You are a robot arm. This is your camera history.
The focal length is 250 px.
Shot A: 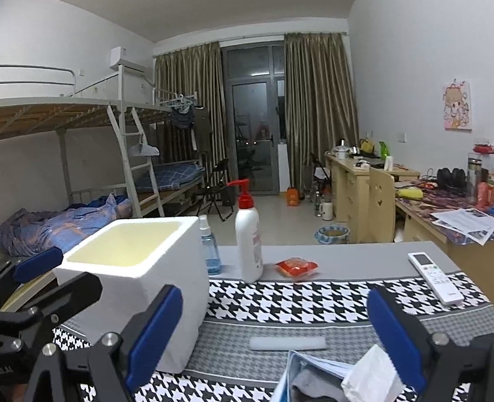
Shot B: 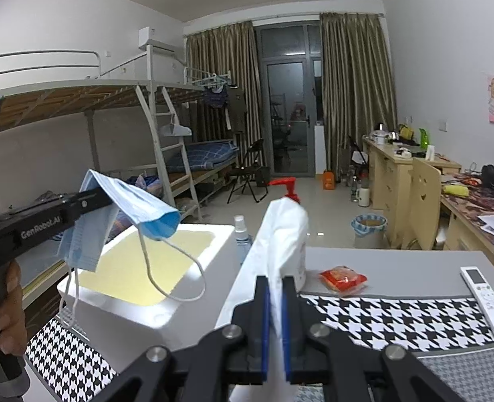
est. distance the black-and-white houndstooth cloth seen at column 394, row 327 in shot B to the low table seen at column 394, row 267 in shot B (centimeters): 17
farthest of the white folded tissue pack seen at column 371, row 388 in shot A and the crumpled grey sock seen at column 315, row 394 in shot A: crumpled grey sock
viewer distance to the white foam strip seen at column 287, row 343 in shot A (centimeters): 29
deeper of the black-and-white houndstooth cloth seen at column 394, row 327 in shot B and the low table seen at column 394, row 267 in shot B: low table
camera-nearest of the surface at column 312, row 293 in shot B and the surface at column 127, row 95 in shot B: surface at column 312, row 293 in shot B
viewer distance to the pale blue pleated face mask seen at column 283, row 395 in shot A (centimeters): 19
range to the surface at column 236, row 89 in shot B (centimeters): 350
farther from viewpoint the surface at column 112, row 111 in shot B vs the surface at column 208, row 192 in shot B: surface at column 208, row 192 in shot B
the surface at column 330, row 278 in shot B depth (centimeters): 40
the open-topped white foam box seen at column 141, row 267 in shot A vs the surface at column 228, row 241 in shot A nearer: open-topped white foam box seen at column 141, row 267 in shot A
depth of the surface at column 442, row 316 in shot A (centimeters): 27
